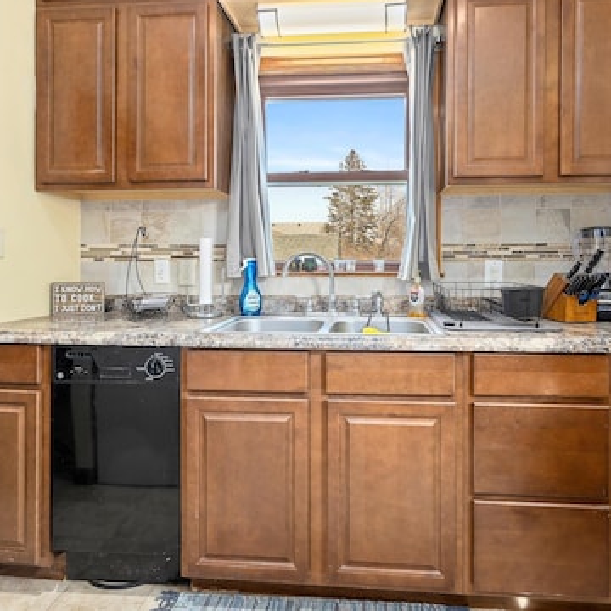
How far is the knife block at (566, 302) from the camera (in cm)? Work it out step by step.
Opposite edges: (543, 298), (597, 298)
True size ≈ 22.8 cm
Size in pixels = 597 - 543 = 54 px
Focal length ≈ 480 px
Distance = focal length × true size / size in pixels = 480 × 22.8 / 54 = 202.7 cm
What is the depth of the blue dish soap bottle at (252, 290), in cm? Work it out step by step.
Opposite edges: (250, 257), (250, 316)
True size ≈ 28.1 cm
Size in pixels = 316 - 257 = 59 px
Distance = focal length × true size / size in pixels = 480 × 28.1 / 59 = 228.6 cm
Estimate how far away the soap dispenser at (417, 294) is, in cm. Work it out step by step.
Opposite edges: (416, 275), (416, 318)
True size ≈ 20.4 cm
Size in pixels = 318 - 275 = 43 px
Distance = focal length × true size / size in pixels = 480 × 20.4 / 43 = 227.7 cm
